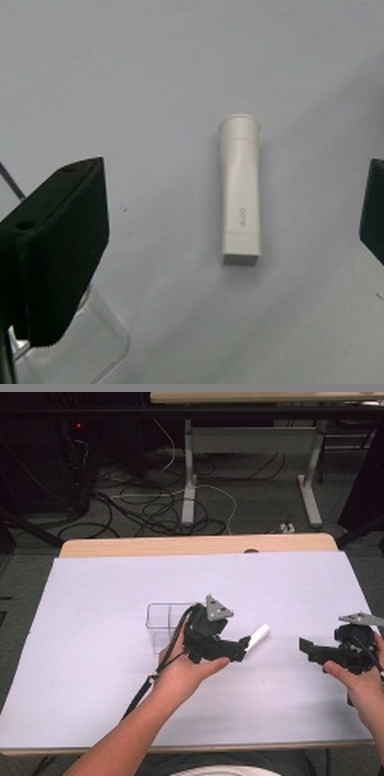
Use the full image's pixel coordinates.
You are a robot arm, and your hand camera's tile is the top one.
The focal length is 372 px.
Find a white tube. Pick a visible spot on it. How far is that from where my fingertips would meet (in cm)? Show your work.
Where the fingertips would meet: at (245, 186), depth ≈ 11.2 cm
White tube: at (241, 190), depth ≈ 20.4 cm
Forward = object depth - fingertip depth = 20.4 - 11.2 = 9.2 cm
Right of the fingertips ≈ 0.6 cm
Down from the fingertips ≈ 0.4 cm
Distance = √(forward² + right² + down²) = √(9.2² + 0.6² + 0.4²) = 9.2 cm
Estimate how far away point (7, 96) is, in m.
0.262
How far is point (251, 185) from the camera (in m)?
0.207
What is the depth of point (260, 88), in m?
0.279
